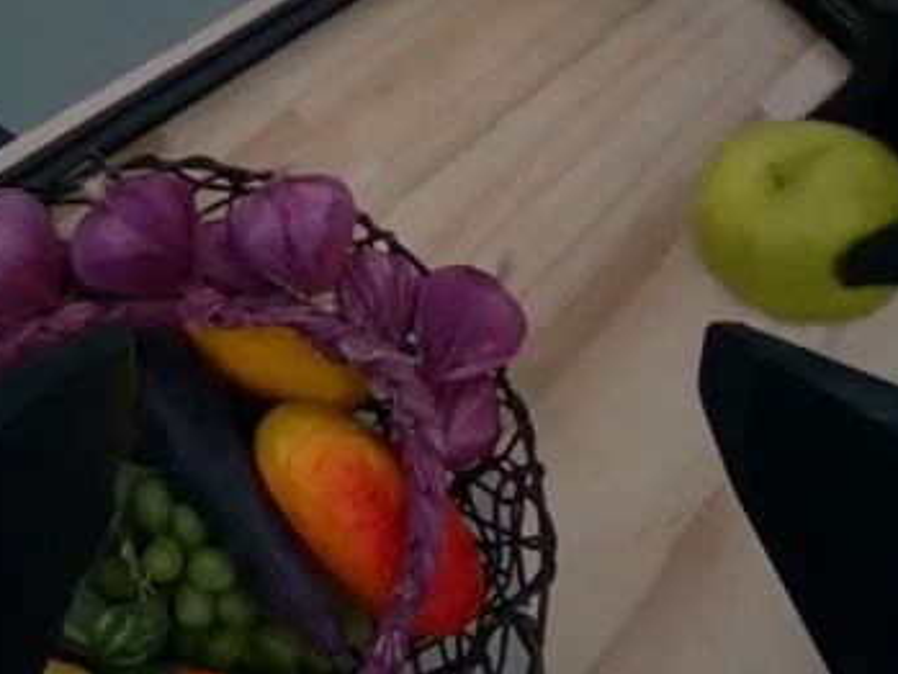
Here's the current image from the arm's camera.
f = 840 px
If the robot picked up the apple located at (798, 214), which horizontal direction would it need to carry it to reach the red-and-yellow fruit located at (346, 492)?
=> Left.
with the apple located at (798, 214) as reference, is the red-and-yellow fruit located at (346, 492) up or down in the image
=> Down.
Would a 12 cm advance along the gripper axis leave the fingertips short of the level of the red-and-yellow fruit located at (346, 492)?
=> Yes.
